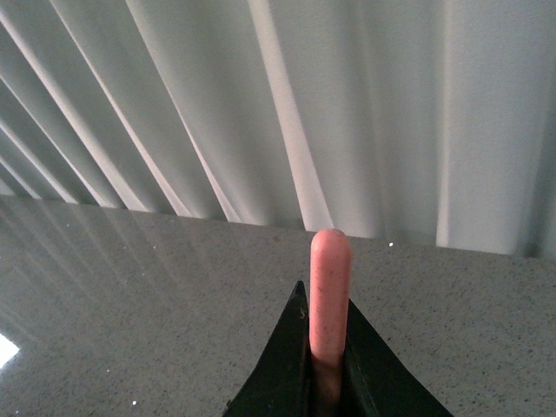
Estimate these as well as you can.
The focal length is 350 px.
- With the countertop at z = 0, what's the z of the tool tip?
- ~0.268 m
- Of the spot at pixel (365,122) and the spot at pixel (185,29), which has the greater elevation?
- The spot at pixel (185,29)
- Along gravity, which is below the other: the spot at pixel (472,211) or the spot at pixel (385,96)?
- The spot at pixel (472,211)
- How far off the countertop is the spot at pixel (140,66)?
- ~0.284 m
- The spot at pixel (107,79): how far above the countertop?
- ~0.282 m
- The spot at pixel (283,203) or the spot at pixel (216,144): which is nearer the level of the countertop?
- The spot at pixel (283,203)
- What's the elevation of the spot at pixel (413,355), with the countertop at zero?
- ~0.000 m
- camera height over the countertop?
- ~0.344 m
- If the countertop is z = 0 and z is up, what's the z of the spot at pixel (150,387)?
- ~0.000 m
